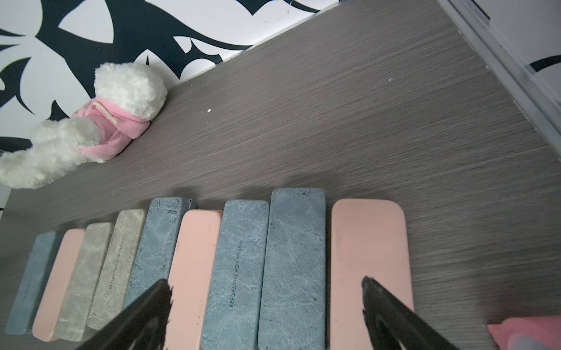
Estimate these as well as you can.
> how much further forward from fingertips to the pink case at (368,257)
7cm
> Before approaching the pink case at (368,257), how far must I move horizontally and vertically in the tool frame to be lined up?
Right by 9cm, then down by 6cm
